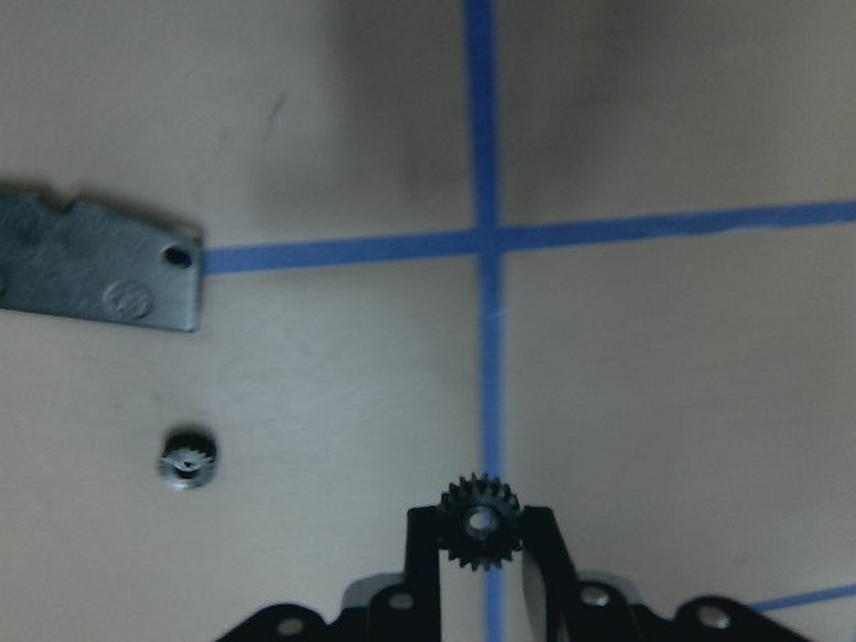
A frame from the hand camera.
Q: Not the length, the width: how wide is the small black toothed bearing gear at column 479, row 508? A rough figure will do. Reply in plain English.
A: My estimate is 2cm.
